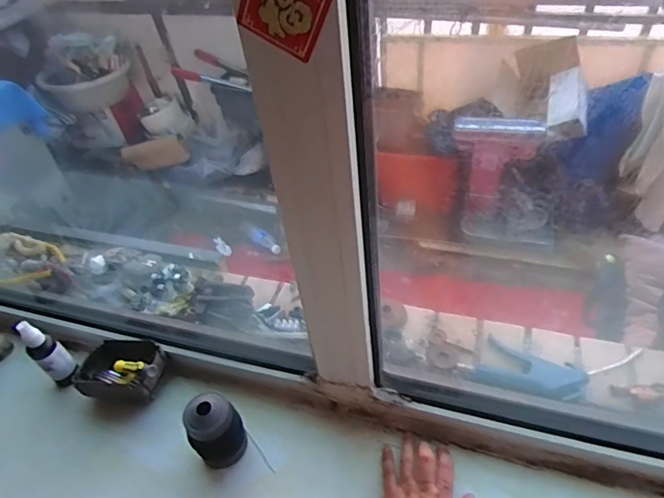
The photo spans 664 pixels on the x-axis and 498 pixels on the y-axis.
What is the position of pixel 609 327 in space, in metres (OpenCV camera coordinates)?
(0.602, 0.170, 0.999)

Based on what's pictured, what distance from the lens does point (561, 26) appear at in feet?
4.808

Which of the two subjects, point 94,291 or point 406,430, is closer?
point 406,430

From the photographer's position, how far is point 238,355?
72.9cm

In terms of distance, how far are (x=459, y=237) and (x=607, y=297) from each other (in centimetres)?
68.2

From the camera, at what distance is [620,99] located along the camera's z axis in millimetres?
1400

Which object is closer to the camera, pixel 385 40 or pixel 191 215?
pixel 385 40

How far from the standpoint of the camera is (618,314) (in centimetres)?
99.1

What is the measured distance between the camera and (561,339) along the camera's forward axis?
2.217 ft

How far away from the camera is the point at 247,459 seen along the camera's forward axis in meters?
0.627

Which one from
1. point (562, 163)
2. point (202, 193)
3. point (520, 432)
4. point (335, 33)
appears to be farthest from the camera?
point (202, 193)

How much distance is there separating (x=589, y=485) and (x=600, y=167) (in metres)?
1.200

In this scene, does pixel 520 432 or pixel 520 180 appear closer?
pixel 520 432

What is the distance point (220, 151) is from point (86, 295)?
44.85 inches

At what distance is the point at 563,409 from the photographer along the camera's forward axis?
596 mm

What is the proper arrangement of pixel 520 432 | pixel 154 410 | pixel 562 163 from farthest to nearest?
pixel 562 163
pixel 154 410
pixel 520 432

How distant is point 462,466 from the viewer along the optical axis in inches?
23.17

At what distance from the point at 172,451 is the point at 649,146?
4.696 ft

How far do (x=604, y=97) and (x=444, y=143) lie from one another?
1.646ft

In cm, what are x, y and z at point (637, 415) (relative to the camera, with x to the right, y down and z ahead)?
(38.6, 21.1, 58.0)

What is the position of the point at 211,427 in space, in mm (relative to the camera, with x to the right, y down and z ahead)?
(-145, 215, 572)

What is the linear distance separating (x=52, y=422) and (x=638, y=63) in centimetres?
177.2

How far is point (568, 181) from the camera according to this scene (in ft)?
4.981
